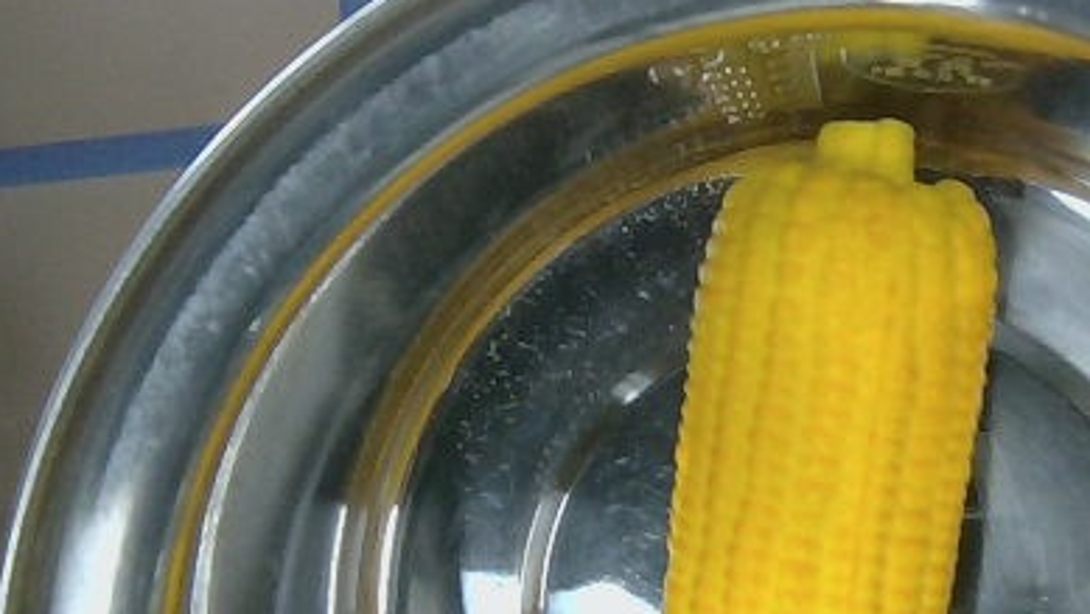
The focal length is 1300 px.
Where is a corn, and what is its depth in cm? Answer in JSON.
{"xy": [847, 270], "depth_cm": 21.9}
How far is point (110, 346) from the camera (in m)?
0.193
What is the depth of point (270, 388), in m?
0.210
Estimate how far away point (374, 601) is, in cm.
26.0
